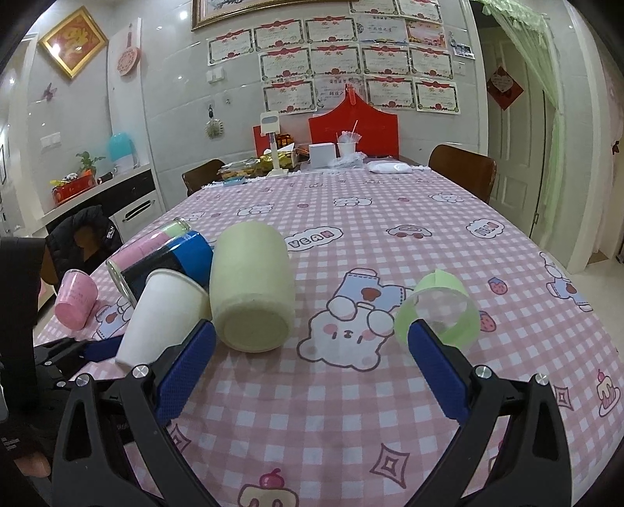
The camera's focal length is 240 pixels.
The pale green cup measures 67 millimetres across.
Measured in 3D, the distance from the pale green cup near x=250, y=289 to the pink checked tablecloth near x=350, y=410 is 107 millimetres.
